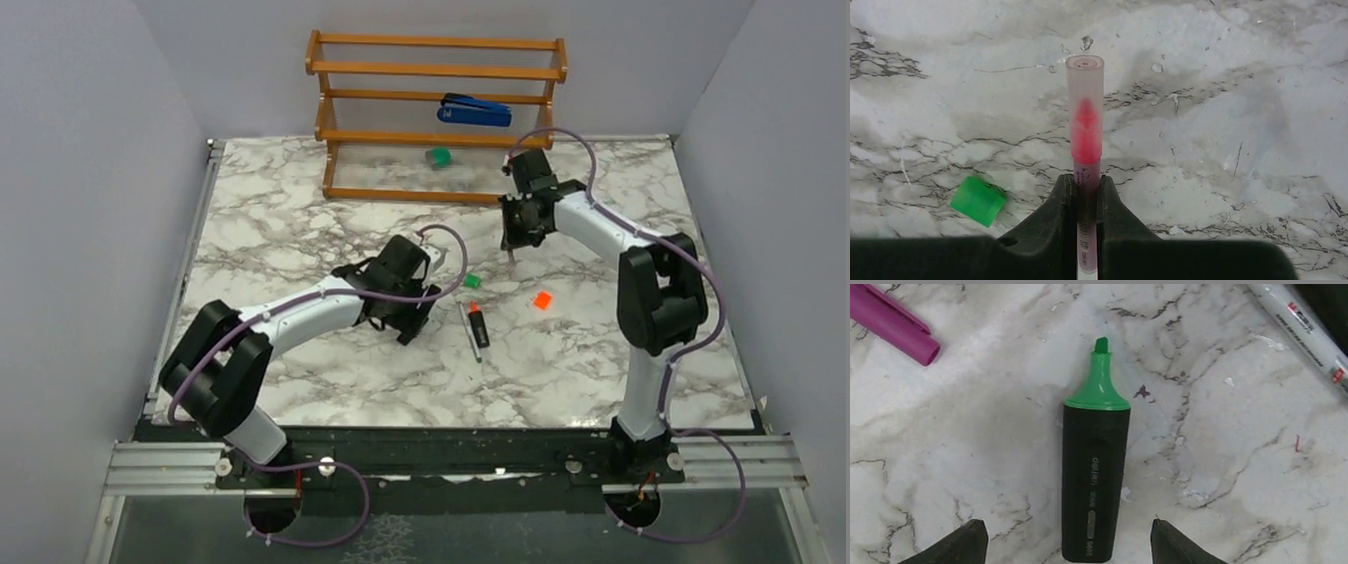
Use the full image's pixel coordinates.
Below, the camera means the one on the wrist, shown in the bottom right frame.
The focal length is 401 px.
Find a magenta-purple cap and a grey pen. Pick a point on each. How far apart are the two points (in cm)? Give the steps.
Magenta-purple cap: pixel (882, 320), depth ≈ 14.7 cm
Grey pen: pixel (1314, 336), depth ≈ 16.0 cm
Gap across the image ≈ 16.8 cm
Depth gap = 16.0 - 14.7 = 1.3 cm
Distance = √(gap across the image² + depth gap²) = √(16.8² + 1.3²) = 16.9 cm
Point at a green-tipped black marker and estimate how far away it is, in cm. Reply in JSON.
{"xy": [1093, 474], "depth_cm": 16.8}
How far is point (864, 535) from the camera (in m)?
0.19
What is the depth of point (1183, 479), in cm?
18.8
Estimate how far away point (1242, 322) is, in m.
0.17
